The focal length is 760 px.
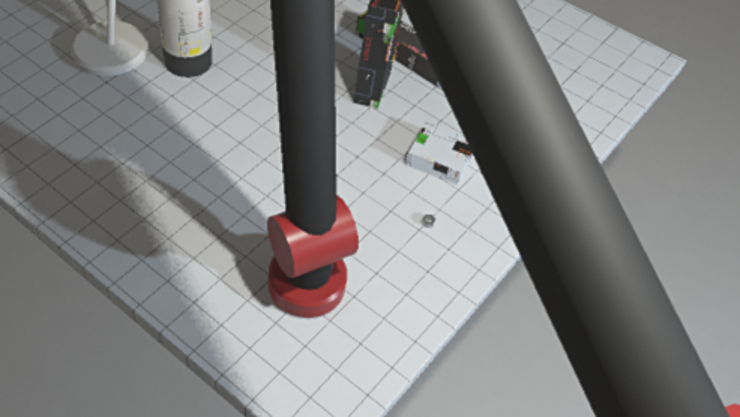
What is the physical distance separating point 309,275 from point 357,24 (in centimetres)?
52.2

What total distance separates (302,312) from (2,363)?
1.082 metres

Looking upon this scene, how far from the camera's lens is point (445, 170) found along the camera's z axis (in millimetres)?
1074

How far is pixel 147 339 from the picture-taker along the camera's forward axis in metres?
1.729

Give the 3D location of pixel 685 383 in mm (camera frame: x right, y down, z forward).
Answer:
(147, 83, 375)

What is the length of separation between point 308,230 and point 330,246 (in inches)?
1.35

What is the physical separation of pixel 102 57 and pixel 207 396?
84.4cm

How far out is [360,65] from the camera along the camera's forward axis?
1104mm

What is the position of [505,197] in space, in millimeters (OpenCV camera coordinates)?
(71, -5, 416)

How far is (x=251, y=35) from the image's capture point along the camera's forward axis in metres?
1.234

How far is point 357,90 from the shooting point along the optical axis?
1.142 meters

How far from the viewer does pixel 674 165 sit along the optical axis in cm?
229.4

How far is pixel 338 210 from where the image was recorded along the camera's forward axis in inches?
33.36

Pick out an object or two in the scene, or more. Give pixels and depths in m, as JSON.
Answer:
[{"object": "box", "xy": [379, 42], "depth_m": 1.068}]

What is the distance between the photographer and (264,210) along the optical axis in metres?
1.016
